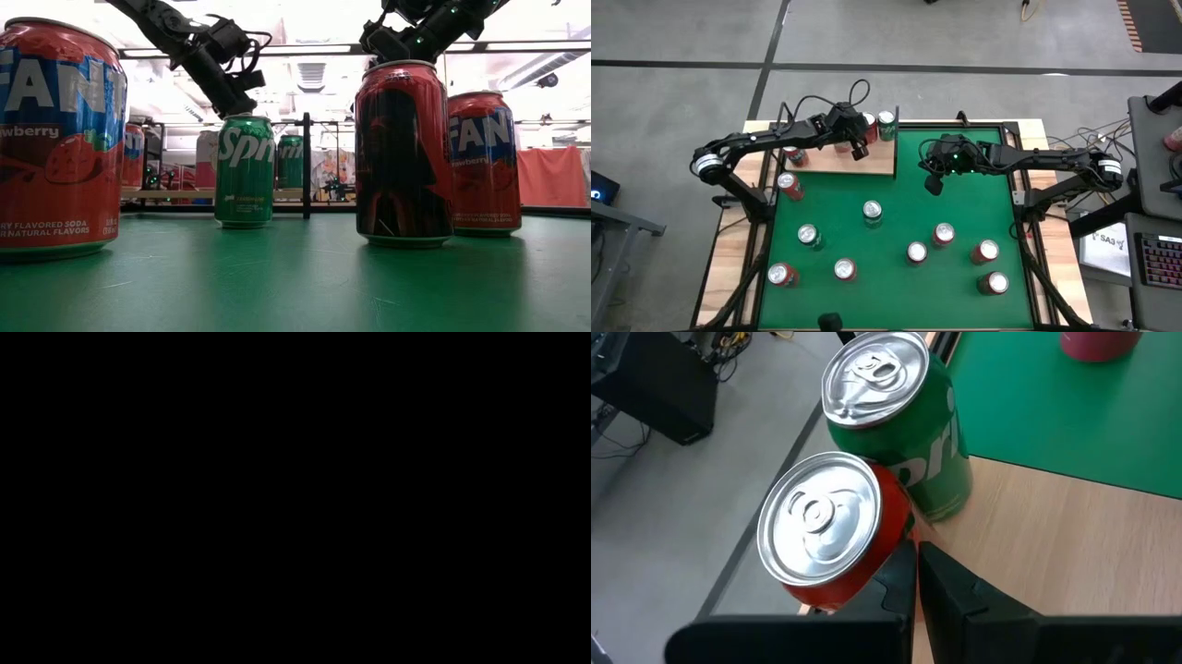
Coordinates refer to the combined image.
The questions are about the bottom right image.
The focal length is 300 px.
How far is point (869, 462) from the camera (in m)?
0.126
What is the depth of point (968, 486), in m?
0.204
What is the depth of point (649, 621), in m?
1.489
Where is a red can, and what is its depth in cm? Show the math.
Pixel: (826, 529)
Endpoints: (780, 581), (879, 466)
Span in the image = √((879 − 780)² + (581 − 466)²) = 152 px
Physical span ≈ 5.5 cm
Distance from the camera = focal length × physical span / span in the image = 300 × 5.5 / 152 = 10.9 cm
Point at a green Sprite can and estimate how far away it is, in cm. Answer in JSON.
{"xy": [900, 419], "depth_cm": 12.1}
